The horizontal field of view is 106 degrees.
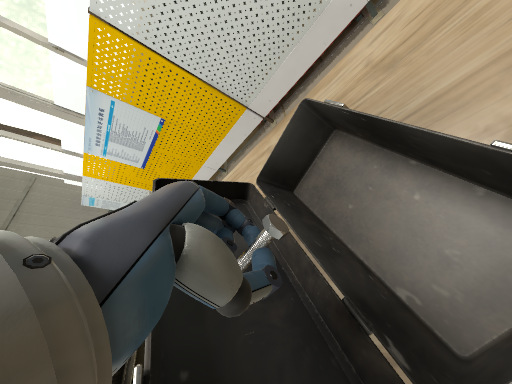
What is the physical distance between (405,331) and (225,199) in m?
0.266

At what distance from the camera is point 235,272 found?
85 millimetres

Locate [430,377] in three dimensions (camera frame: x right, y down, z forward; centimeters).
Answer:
(16.7, 17.7, 18.3)

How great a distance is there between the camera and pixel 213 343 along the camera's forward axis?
0.203 metres

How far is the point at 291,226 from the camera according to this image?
33.0 cm

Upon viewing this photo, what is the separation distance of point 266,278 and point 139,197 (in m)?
3.468

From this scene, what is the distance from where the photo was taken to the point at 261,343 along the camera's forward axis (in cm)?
21.5

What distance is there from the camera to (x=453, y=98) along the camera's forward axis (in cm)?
29.5

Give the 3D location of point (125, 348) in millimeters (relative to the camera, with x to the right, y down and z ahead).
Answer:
(-34, 41, 50)

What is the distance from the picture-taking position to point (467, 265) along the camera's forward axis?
241 millimetres

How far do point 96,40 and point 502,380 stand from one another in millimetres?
2086

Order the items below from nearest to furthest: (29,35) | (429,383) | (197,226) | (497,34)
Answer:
(197,226) < (429,383) < (497,34) < (29,35)

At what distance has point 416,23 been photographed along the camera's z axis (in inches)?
14.45

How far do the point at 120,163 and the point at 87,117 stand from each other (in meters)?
0.669

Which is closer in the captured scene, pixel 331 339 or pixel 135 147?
pixel 331 339

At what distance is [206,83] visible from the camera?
5.411 feet

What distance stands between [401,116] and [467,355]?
0.351 m

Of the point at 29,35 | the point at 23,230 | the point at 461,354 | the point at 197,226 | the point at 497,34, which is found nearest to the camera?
the point at 197,226

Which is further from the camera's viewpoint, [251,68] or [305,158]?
[251,68]

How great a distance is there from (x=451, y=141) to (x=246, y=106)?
188.0cm

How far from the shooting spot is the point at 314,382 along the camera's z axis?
0.197 metres

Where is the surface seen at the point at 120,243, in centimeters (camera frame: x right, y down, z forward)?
(-4.1, 1.5, 5.8)
